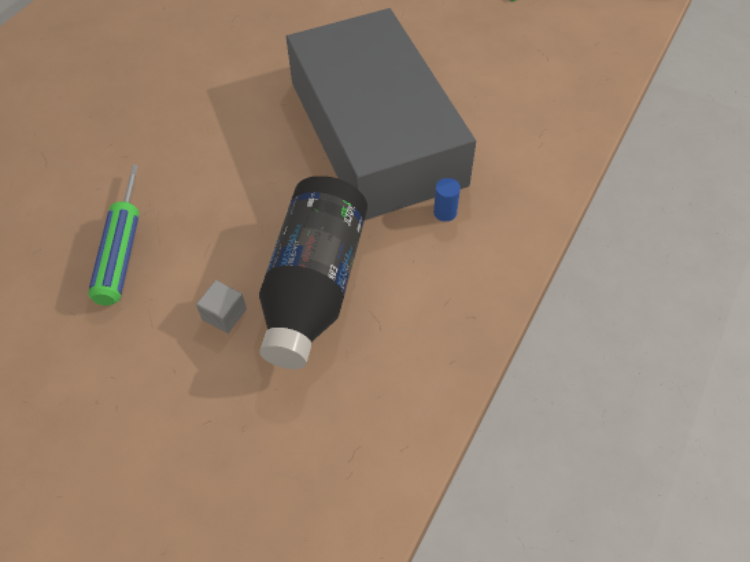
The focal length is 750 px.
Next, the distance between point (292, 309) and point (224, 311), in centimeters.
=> about 5.5 cm
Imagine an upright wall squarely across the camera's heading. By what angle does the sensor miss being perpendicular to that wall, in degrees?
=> about 32 deg
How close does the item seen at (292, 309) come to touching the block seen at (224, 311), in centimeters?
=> about 1.4 cm
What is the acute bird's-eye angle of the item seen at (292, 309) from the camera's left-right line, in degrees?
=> about 78 deg
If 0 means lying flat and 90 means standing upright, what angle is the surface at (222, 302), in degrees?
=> about 1 deg
